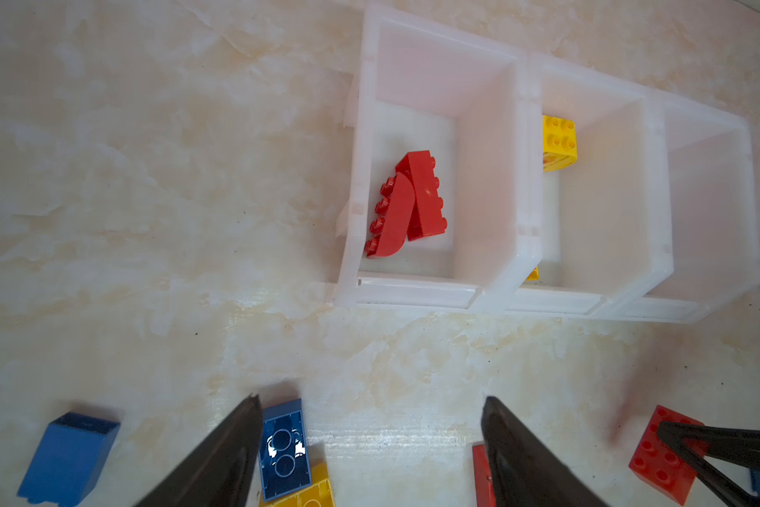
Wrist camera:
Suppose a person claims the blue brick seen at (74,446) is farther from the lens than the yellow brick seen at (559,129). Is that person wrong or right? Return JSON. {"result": "wrong"}
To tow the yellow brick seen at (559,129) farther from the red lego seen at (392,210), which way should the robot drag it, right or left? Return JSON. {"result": "right"}
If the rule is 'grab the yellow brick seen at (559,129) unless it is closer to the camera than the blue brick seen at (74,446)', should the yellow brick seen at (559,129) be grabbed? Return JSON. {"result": "yes"}
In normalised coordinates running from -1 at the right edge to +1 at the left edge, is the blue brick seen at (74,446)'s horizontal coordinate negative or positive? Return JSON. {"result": "positive"}
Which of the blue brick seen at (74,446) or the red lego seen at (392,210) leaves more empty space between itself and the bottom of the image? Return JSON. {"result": "the red lego"}
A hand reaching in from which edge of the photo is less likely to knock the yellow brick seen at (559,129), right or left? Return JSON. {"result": "left"}
